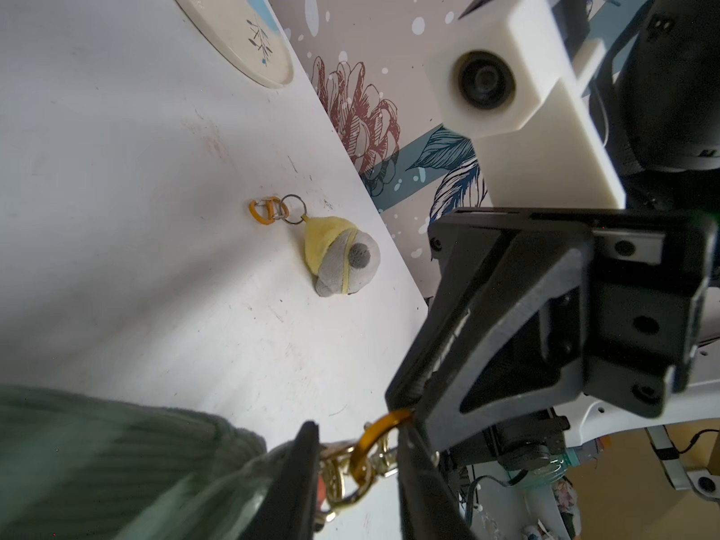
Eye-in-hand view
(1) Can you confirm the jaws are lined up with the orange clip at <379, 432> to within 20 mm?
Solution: Yep
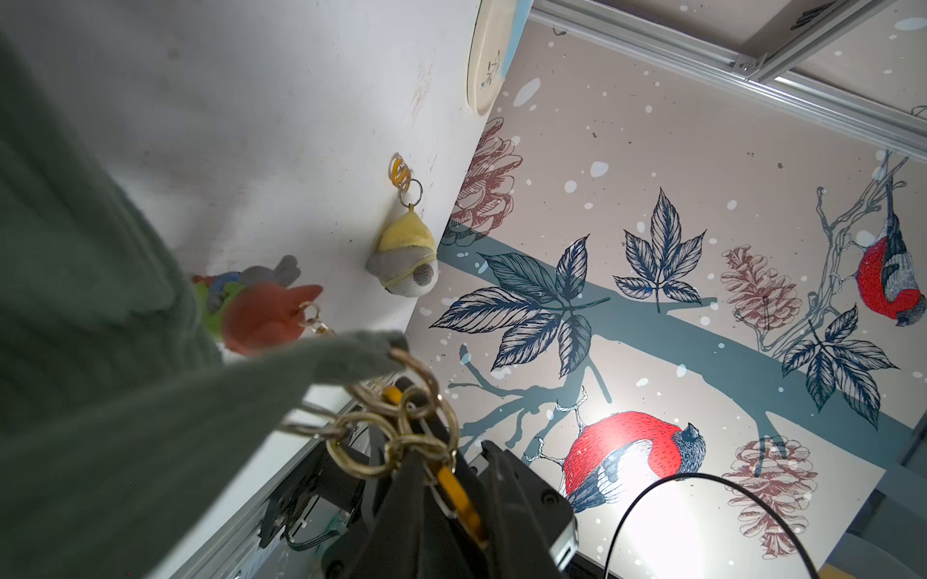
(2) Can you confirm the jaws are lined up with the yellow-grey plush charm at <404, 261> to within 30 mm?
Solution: Nope
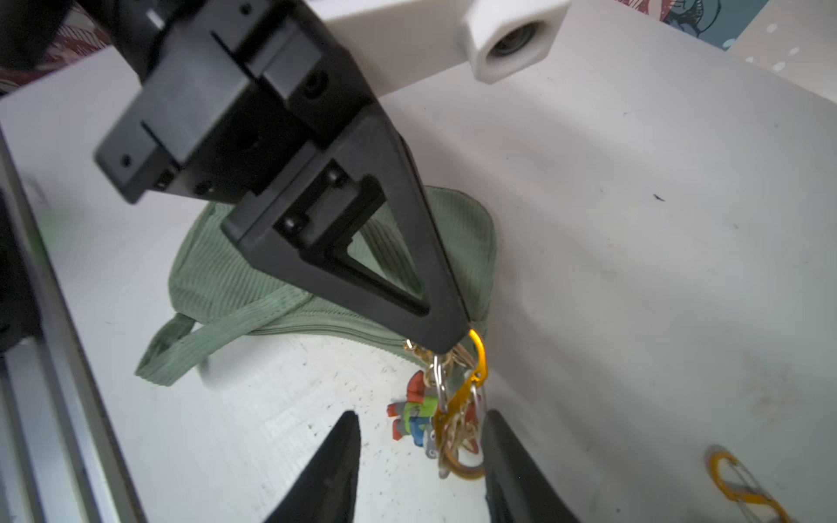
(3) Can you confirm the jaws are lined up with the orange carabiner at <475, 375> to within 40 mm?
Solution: Yep
